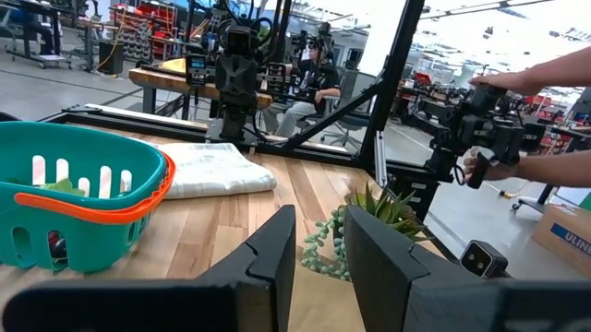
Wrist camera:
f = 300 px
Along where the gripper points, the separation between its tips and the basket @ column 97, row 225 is 13.5 centimetres.
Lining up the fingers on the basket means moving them 19.0 centimetres left and 8.3 centimetres down.
